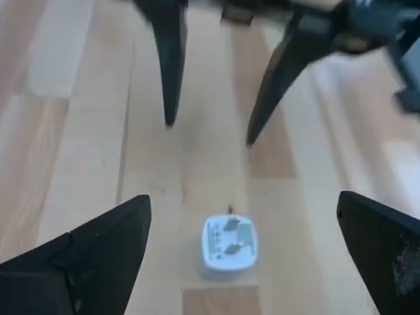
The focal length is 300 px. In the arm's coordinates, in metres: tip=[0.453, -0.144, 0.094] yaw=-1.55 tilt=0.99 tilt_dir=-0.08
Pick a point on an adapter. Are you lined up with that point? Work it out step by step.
Adapter: at (228, 244)
Spot straight below the gripper: (223, 255)
Gap right in the image ≈ 0.002 m
Gap up in the image ≈ 0.006 m
Image right, in the arm's axes = (cos(yaw), sin(yaw)) = (cos(-1.55), sin(-1.55)) = (0.021, -1.000)
Image up, in the arm's axes = (-sin(yaw), cos(yaw)) = (1.000, 0.021)
Move = gap right · image right + gap up · image up = 0.002 · (0.021, -1.000) + 0.006 · (1.000, 0.021) = (0.006, -0.002) m
Target = tip + move = (0.453, -0.144) + (0.006, -0.002) = (0.459, -0.146) m
Distance to move = √(0.006² + (-0.002)²) = 0.006 m
Lined up (within 0.02 m)? 0.006 < 0.02, so yes
